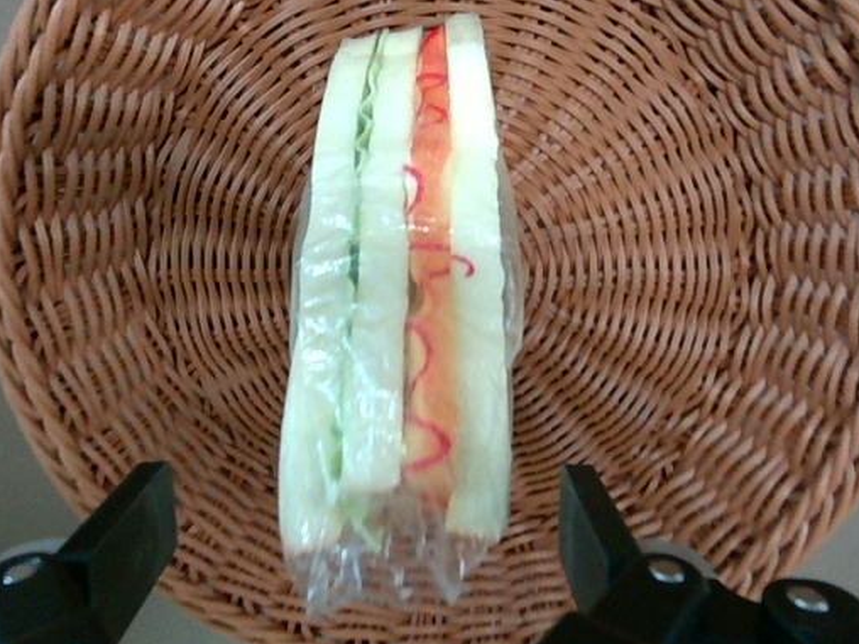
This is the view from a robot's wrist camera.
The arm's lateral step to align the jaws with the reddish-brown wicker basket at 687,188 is 105 millimeters to the right.
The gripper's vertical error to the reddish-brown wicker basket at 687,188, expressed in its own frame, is 67 millimeters up.
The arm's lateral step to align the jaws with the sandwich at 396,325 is 7 millimeters to the right.
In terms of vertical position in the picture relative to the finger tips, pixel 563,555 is further down.
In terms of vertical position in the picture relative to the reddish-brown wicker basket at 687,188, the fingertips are further down.
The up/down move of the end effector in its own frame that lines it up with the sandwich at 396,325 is 41 millimeters up.
